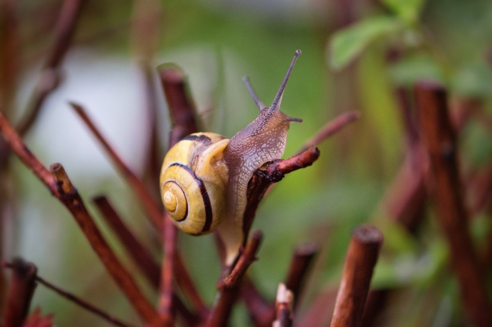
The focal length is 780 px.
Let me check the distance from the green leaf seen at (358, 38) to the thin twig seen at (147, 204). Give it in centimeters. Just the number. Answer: 6.6
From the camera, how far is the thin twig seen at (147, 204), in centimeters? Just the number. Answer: 17.0
